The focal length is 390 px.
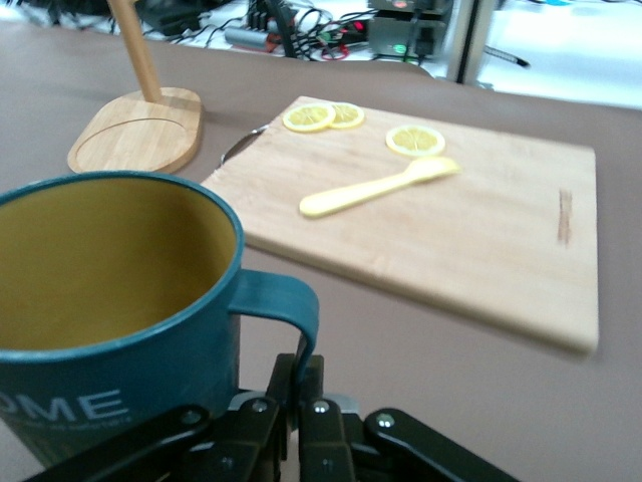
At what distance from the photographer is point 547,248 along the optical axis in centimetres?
29.0

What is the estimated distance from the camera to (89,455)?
9.5 cm

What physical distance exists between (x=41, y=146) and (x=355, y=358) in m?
0.450

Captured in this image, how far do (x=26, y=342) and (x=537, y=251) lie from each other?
30.5 centimetres

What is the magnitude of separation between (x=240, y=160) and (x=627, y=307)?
0.344m

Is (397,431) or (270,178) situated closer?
(397,431)

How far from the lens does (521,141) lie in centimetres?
39.6

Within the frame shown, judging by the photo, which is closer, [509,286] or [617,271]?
[509,286]

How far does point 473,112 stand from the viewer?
450 millimetres

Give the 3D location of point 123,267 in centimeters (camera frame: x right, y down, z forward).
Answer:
(-7.8, 0.9, 15.1)

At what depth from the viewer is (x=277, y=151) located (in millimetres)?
396

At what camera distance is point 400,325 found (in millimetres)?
266

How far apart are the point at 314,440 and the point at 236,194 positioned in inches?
10.91

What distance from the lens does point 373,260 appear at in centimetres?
28.7

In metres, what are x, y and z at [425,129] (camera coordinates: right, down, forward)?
(0.108, -0.123, 0.411)

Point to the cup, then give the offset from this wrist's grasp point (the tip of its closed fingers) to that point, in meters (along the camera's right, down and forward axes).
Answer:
(110,301), offset (-0.075, -0.040, -0.010)

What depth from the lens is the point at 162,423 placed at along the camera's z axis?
0.357 feet

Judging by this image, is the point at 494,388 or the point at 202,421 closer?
the point at 202,421
